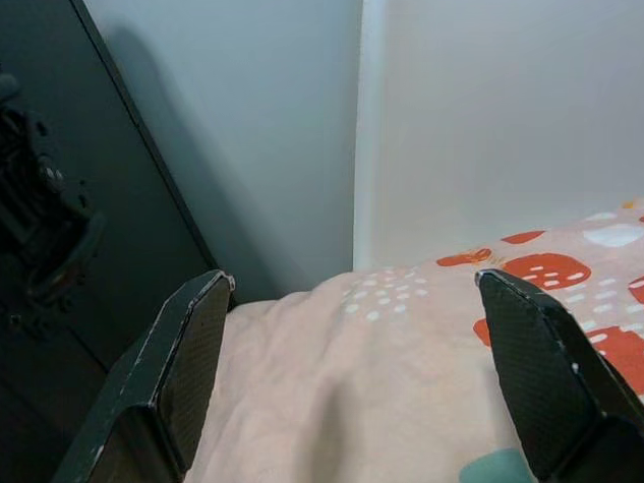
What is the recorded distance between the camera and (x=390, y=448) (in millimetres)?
184

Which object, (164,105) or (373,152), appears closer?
(373,152)

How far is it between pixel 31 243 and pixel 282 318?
0.512ft

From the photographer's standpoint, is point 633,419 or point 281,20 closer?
point 633,419

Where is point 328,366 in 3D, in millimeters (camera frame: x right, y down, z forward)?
(4, 72, 240)

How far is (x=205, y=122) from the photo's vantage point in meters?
0.510

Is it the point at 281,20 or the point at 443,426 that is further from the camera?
the point at 281,20

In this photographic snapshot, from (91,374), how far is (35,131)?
0.452ft

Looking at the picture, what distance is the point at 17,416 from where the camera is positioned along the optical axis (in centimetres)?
17.0

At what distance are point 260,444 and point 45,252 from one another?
0.140 meters

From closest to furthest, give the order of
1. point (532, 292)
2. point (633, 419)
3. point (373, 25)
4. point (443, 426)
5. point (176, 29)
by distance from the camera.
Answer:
point (633, 419) < point (532, 292) < point (443, 426) < point (373, 25) < point (176, 29)

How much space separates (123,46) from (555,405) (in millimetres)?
515

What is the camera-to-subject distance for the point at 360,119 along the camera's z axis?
0.343 metres

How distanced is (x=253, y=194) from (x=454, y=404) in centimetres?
43.2

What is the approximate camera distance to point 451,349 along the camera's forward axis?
0.221 m

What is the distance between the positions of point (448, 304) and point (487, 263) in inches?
1.74

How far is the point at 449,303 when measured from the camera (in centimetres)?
25.2

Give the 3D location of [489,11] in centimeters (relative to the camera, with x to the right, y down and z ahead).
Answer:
(13.1, -18.0, 32.0)

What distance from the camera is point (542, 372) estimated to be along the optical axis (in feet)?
0.254

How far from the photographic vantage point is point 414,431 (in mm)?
188

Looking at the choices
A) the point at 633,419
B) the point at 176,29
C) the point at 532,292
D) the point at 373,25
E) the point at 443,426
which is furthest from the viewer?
the point at 176,29

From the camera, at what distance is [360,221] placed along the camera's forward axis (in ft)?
1.206

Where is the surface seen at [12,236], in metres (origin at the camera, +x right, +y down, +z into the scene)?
(-0.137, -0.002, 0.184)
